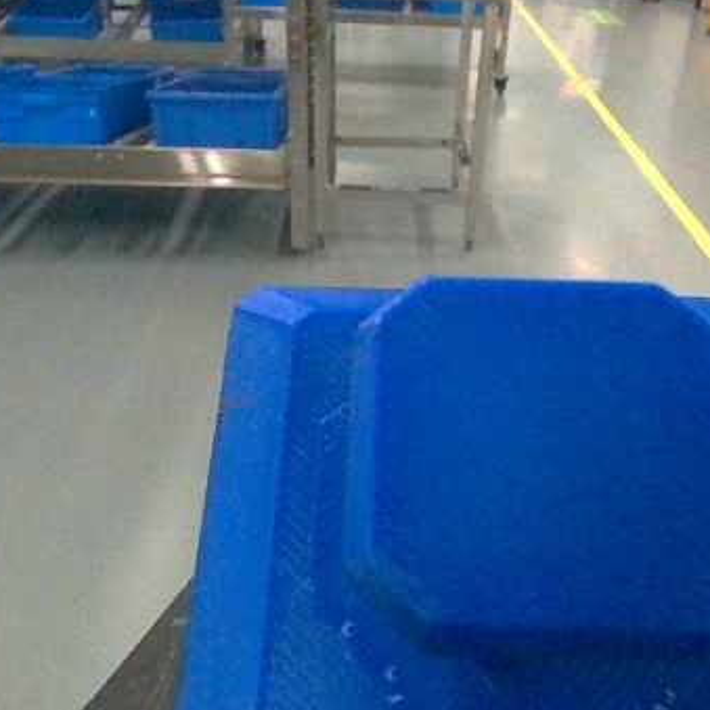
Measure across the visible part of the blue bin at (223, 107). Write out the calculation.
Actual size ≈ 35.6 cm
Edges: (151, 107), (285, 107)
Size in the image = 285 - 151 = 134 px
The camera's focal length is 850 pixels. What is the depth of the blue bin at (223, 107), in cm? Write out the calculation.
Depth = focal length · actual size / size in the image = 850 · 35.6 / 134 = 225.8 cm
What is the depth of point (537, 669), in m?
0.06
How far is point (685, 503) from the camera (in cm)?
6.2
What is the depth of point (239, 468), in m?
0.07
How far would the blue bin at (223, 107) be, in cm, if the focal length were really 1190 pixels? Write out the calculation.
Depth = focal length · actual size / size in the image = 1190 · 35.6 / 134 = 316.1 cm
